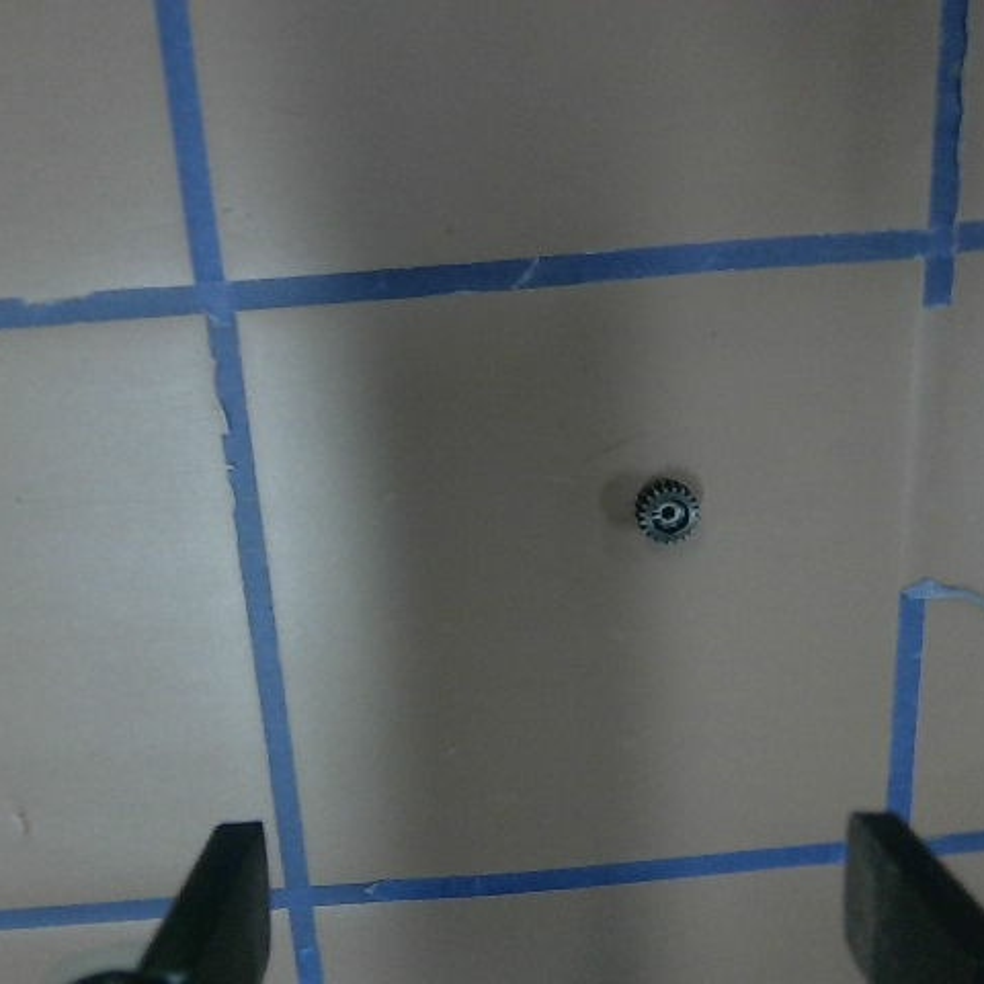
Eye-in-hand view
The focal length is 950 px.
<question>Relative to where the hand is now, is the small black bearing gear left or right?
a. left b. right</question>
<answer>b</answer>
<question>up or down in the picture so the gripper points at the small black bearing gear
a. up b. down</question>
<answer>a</answer>
